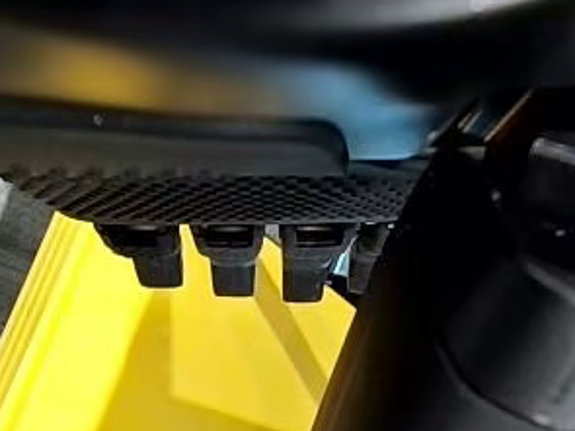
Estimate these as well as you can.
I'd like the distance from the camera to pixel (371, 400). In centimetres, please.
Around 6.4 centimetres.
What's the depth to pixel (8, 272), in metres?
Around 0.643 metres.
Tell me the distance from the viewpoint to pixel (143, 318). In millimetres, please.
Around 535 millimetres.
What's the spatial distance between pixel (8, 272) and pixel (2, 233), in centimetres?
Around 4.3 centimetres.
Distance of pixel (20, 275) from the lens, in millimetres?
Around 652 millimetres.
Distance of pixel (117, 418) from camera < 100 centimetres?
Yes.
